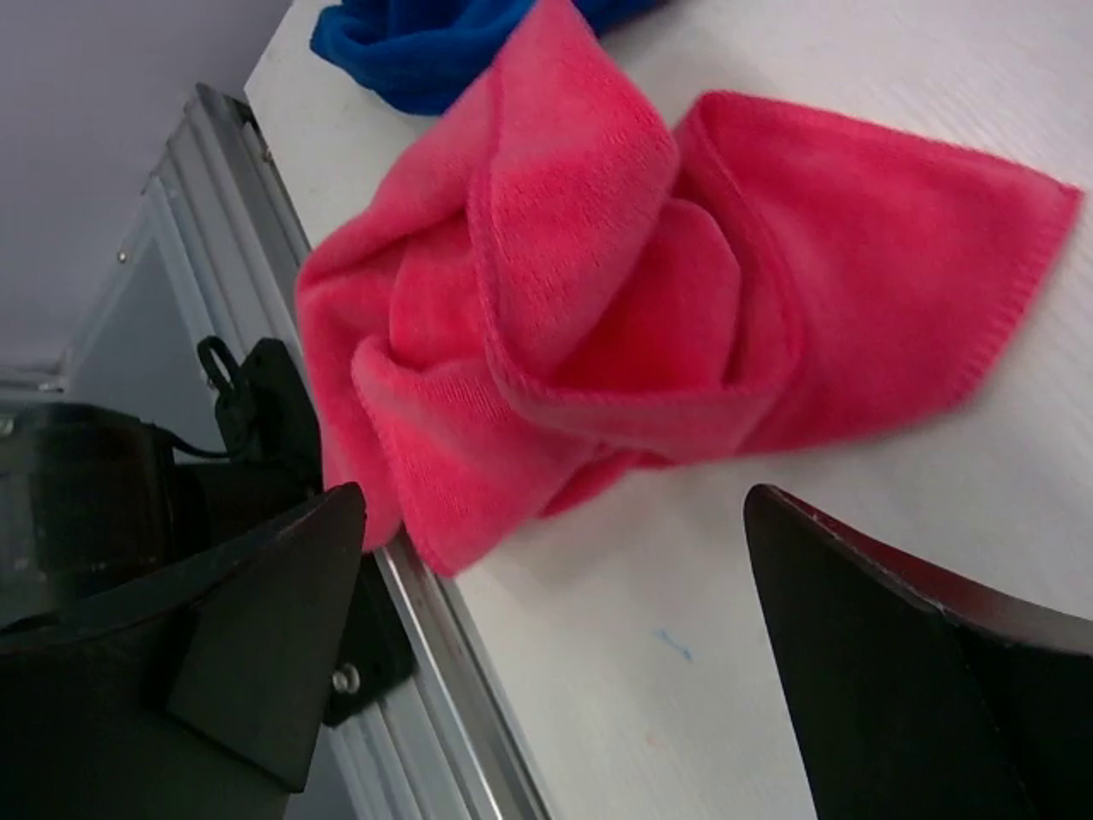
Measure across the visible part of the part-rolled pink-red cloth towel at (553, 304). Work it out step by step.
Real span ~ 18.7 cm
Endpoints: (343, 227), (891, 428)
Span in pixels = sqrt((891 - 343)**2 + (428 - 227)**2) = 584 px
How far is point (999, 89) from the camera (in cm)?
17.8
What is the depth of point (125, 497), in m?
0.243
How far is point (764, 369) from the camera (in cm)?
19.9
